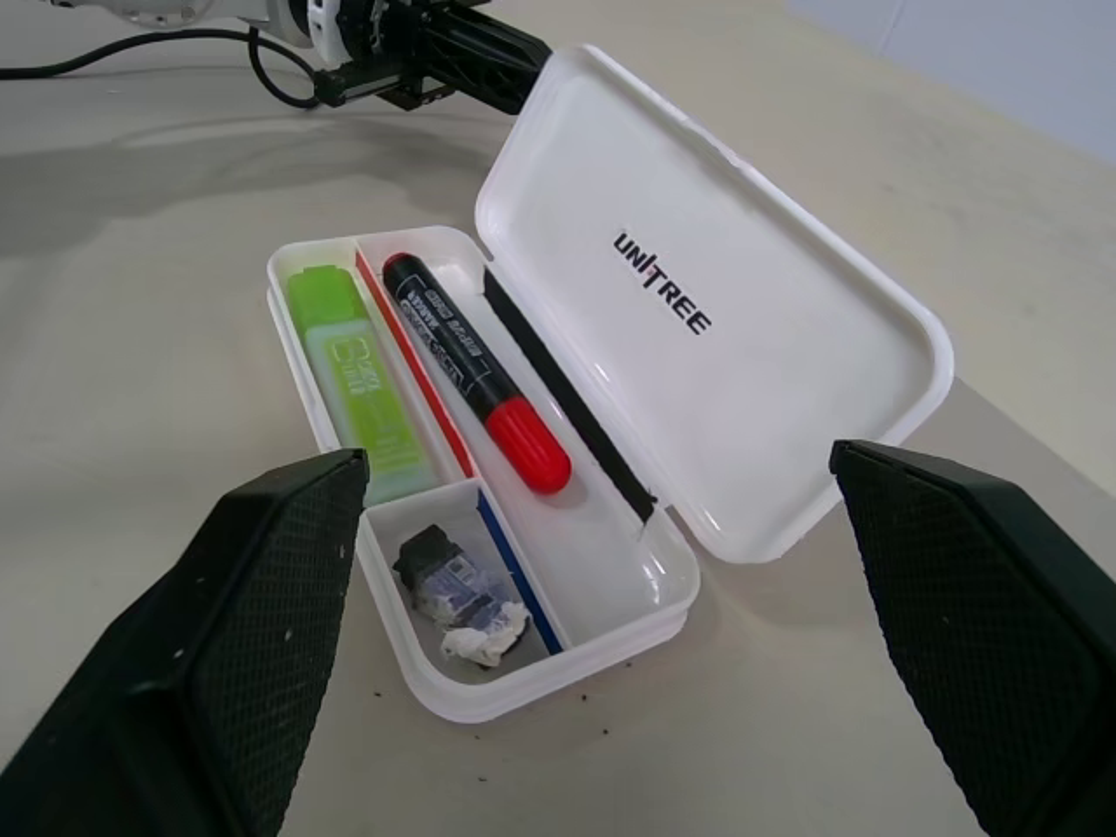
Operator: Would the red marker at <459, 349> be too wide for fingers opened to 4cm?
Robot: no
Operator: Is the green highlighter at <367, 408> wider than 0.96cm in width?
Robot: yes
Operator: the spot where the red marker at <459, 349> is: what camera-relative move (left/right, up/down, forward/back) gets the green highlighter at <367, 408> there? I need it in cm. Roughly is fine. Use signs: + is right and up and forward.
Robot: +3, +2, +2
